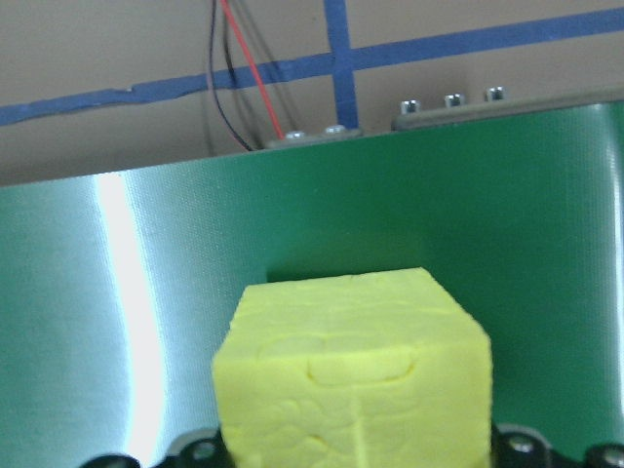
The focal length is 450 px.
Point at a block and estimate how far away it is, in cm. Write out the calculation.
Location: (351, 381)
Edge pixels: (212, 368), (491, 368)
Apparent span = 491 - 212 = 279 px
Actual span ≈ 6.6 cm
Depth = focal length × actual span / apparent span = 450 × 6.6 / 279 = 10.6 cm
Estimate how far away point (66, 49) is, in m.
0.228
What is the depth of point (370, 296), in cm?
13.5
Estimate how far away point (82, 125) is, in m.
0.234
